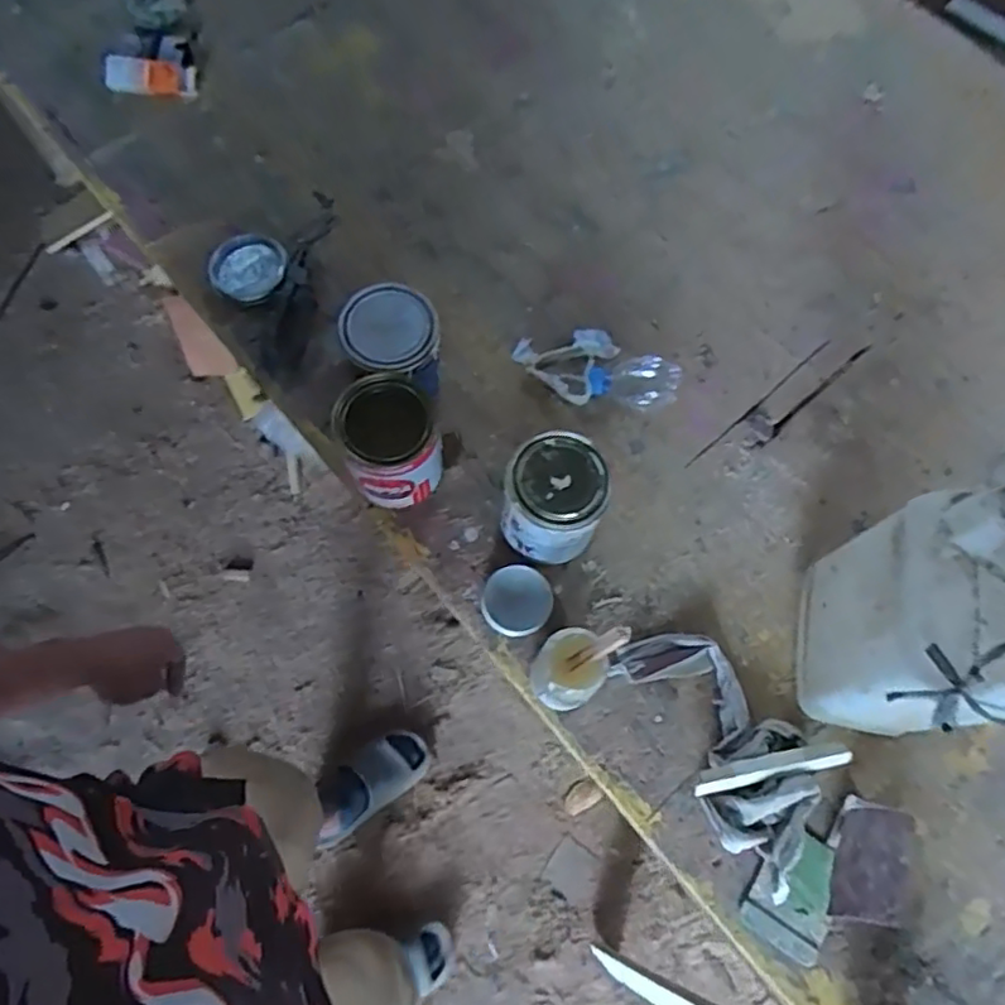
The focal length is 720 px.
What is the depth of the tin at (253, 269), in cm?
93.0
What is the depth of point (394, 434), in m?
0.75
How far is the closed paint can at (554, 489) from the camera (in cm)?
78.6
